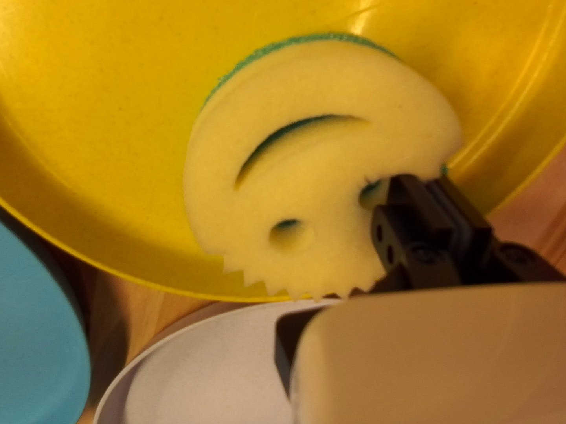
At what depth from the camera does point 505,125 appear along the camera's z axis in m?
0.182

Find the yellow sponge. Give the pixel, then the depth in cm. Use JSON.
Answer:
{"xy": [315, 158], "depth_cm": 14.4}

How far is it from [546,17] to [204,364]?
0.234m

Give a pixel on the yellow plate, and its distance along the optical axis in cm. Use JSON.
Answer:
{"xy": [71, 158], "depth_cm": 17.1}

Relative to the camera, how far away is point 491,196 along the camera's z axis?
7.17 inches

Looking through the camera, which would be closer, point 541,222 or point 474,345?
point 474,345

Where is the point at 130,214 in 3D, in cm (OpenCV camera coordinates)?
(-7.0, 0.1, 18.7)

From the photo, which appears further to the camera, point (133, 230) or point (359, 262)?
point (133, 230)

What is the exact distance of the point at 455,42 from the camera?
0.167 metres

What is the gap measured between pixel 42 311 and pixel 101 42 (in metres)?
0.144

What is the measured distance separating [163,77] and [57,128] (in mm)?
49

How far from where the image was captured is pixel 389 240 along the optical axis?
13.6 centimetres

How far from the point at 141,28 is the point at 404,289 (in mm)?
127

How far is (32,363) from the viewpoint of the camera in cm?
23.0

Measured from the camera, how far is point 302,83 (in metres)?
0.132

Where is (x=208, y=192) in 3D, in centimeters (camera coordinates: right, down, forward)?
(-2.7, -0.7, 14.7)

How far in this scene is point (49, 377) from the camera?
0.778 feet

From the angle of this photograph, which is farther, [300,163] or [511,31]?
[511,31]

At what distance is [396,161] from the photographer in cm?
14.6
